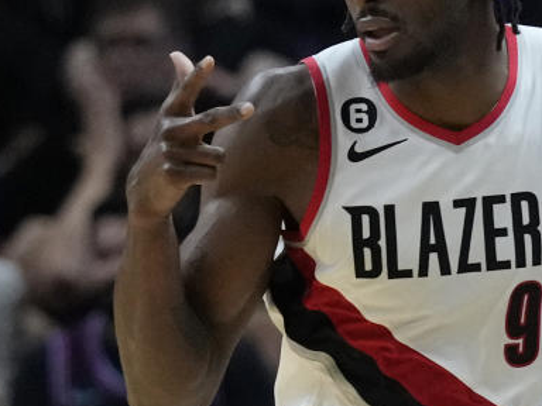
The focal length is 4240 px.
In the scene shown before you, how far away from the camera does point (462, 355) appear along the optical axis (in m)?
6.89

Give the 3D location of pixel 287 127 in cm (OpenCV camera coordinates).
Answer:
(3, -12, 685)

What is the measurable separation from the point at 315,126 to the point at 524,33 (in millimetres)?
649

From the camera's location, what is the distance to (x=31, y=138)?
1548 centimetres

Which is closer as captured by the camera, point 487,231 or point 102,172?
point 487,231

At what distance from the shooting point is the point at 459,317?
22.6 feet

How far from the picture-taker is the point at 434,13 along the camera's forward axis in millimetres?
6876

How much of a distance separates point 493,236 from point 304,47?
8659 mm

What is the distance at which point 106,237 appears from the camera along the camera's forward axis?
536 inches

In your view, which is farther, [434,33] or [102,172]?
[102,172]

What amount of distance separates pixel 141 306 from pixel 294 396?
2.27ft

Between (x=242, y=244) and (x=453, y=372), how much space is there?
1.34 ft

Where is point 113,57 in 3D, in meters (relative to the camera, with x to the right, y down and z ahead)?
(-0.55, -0.51, 14.96)

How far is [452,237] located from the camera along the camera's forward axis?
6.86 metres

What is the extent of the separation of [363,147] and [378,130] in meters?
0.05

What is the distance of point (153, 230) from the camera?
6387mm

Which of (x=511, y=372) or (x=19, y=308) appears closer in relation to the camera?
(x=511, y=372)

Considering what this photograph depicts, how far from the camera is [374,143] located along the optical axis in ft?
22.7

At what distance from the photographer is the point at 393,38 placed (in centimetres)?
681

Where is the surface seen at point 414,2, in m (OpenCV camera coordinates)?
(0.23, -0.32, 6.83)

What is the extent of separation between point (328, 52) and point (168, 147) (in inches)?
37.0
